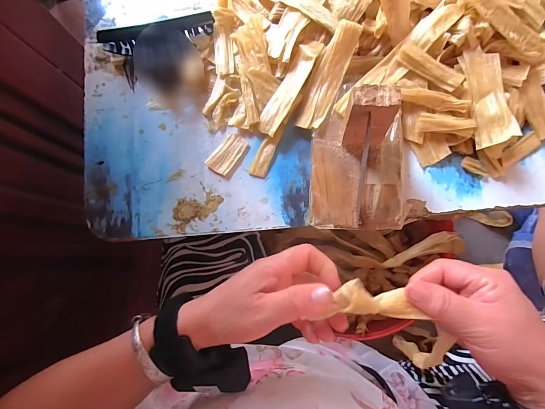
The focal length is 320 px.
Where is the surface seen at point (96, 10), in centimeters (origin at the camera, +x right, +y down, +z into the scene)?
(-20.7, -22.8, 37.7)

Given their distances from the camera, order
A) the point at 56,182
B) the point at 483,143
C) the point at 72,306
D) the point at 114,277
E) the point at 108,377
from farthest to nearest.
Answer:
the point at 114,277 > the point at 72,306 > the point at 56,182 > the point at 483,143 > the point at 108,377

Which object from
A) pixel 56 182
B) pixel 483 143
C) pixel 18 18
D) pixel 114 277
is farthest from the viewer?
pixel 114 277

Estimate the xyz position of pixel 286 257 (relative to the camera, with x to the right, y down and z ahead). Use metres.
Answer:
(0.011, 0.044, 0.263)

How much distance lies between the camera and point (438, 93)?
30.9 centimetres

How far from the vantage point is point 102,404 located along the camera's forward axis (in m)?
0.242

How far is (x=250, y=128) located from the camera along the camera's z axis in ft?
1.115

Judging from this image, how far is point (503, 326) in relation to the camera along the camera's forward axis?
220 mm

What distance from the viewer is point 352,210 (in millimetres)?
309

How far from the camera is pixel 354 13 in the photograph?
0.316 meters

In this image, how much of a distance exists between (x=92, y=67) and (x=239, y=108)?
0.180m

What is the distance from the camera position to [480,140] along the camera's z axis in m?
0.305

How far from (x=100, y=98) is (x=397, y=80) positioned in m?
0.320

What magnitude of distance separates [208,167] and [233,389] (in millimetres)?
216

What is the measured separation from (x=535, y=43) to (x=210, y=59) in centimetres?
32.3

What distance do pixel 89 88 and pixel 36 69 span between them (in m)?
0.078

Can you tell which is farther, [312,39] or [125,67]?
[125,67]

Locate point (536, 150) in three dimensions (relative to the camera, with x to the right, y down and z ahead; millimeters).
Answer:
(266, -55, 324)

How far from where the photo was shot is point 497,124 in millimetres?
296

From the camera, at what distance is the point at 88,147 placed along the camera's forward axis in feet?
1.144

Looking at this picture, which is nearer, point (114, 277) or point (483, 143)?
point (483, 143)

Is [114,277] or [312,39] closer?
[312,39]

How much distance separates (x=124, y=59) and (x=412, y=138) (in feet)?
1.074
